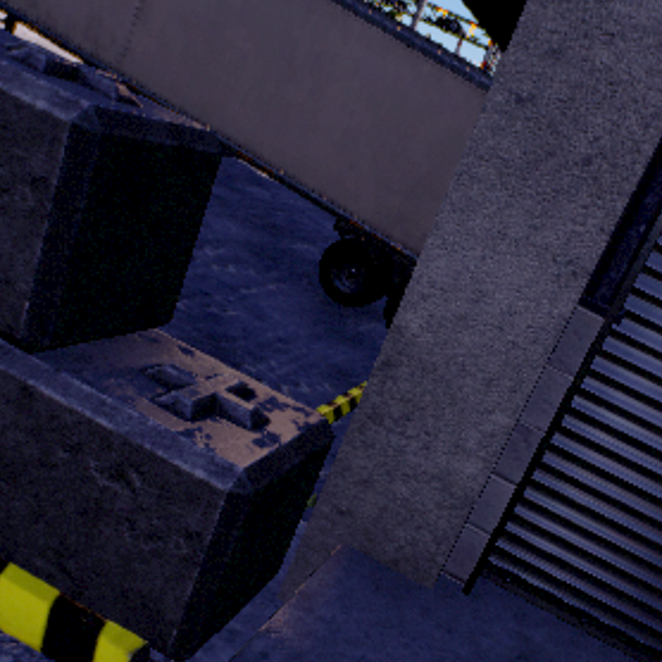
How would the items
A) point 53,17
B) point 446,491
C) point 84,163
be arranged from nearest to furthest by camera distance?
1. point 84,163
2. point 446,491
3. point 53,17

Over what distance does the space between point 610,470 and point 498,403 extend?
0.73 metres

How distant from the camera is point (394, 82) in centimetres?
1177

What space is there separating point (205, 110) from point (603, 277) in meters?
10.7

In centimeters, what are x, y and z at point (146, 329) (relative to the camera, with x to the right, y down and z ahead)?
(-88, 3, 396)

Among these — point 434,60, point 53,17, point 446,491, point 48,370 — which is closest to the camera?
point 48,370

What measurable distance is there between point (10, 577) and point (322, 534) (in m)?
1.37

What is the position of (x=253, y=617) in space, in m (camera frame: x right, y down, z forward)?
(-0.37, 1.42, 3.64)

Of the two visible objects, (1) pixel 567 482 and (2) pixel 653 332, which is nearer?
(2) pixel 653 332

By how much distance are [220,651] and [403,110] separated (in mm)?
9731

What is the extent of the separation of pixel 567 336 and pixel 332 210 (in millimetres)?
9252

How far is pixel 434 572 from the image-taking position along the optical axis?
3.50m

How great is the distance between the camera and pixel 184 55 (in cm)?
1299

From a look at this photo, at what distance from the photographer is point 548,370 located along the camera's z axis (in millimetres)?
3379

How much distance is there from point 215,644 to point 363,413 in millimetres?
1249

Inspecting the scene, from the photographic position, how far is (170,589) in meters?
3.08

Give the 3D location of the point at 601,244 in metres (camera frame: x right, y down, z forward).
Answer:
(1.11, -0.34, 3.06)

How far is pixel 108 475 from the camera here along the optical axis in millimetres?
3110

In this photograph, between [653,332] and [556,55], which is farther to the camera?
[653,332]

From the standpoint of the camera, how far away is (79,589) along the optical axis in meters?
3.25

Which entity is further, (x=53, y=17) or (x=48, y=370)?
(x=53, y=17)

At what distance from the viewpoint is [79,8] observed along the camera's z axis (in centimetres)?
1357

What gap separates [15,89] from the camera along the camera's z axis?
302cm
